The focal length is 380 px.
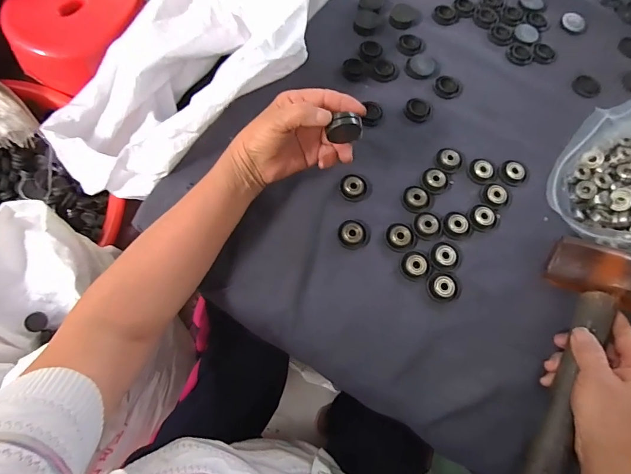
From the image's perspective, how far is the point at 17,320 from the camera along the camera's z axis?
2.089ft

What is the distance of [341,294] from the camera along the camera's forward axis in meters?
0.406

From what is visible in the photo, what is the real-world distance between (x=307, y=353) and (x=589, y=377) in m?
0.246

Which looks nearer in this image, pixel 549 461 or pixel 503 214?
pixel 549 461

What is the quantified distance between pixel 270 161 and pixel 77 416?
10.31 inches

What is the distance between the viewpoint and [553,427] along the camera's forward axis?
14.39 inches

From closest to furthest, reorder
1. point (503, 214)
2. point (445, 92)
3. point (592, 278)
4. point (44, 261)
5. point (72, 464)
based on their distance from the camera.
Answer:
point (72, 464)
point (592, 278)
point (503, 214)
point (445, 92)
point (44, 261)

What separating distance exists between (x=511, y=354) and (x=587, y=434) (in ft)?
0.288

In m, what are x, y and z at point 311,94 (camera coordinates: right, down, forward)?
(-0.005, -0.139, 0.375)

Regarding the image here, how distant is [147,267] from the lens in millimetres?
342

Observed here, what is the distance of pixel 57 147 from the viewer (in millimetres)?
483

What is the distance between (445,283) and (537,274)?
108 millimetres

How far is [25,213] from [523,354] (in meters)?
0.731

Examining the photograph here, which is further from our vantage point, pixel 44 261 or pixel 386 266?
pixel 44 261

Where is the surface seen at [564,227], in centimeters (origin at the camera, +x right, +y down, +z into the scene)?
(28.3, -1.1, 46.2)

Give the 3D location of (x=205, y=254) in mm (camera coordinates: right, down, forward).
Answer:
(-111, 18, 376)

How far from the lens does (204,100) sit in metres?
0.390

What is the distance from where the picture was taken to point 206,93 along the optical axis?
0.392m

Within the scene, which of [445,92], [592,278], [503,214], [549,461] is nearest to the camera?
[549,461]

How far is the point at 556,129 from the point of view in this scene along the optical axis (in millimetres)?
517

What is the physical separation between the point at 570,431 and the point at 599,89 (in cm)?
44.2

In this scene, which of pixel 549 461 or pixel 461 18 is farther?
pixel 461 18

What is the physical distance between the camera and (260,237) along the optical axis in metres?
0.412
